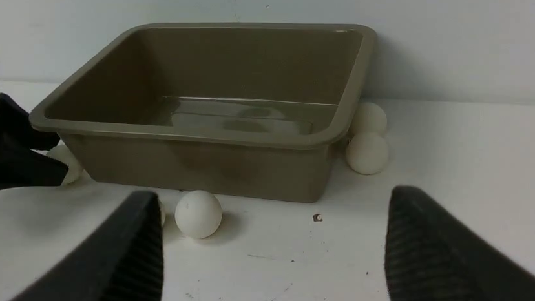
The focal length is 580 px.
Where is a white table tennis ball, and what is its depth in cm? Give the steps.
Pixel: (199, 214)
Edges: (198, 190), (198, 238)
Span in the image = 238 - 190 = 48 px
Real span ≈ 4.0 cm
Distance from the camera = focal length · real span / span in the image = 580 · 4.0 / 48 = 48.3 cm
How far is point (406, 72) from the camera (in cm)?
66.1
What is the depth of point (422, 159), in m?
0.569
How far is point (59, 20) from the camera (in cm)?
77.9
